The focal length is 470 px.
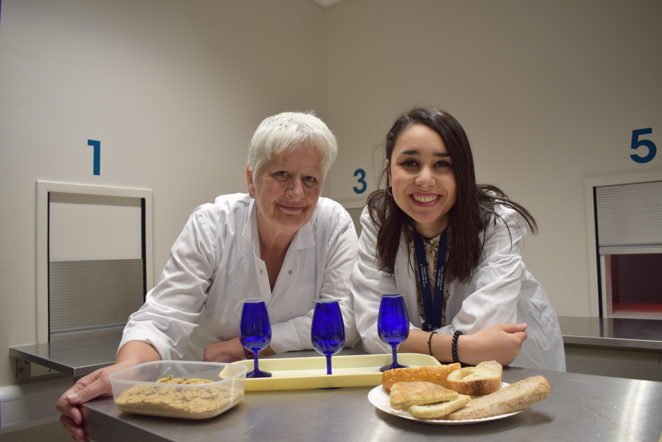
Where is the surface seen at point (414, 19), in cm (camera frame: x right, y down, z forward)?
(69, -165, 384)

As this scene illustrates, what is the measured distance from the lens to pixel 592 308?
2965mm

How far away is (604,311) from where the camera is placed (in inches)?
115

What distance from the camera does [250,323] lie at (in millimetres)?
1055

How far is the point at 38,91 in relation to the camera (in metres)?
2.46

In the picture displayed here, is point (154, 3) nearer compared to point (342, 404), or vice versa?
point (342, 404)

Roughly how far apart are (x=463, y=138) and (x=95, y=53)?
7.47 ft

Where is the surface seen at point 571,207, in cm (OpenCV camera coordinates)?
(156, -9, 304)

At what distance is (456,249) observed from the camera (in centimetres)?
142

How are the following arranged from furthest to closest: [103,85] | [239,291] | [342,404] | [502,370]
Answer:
[103,85] → [239,291] → [502,370] → [342,404]

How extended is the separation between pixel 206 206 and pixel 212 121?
1.87 meters

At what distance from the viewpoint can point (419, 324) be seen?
1496 mm

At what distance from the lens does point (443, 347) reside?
118 cm

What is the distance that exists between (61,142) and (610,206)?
3.23 m

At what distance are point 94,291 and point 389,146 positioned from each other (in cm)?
198

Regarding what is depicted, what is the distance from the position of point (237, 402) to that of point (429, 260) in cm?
83

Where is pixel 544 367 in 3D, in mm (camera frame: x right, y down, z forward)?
(667, 457, 1464)

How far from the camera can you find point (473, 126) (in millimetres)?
3486

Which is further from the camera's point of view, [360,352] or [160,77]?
[160,77]

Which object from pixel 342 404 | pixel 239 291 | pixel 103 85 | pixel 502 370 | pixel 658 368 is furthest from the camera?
pixel 103 85

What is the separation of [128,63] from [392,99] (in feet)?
6.82

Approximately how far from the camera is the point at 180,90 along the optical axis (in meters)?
3.19

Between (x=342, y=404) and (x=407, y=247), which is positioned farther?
(x=407, y=247)
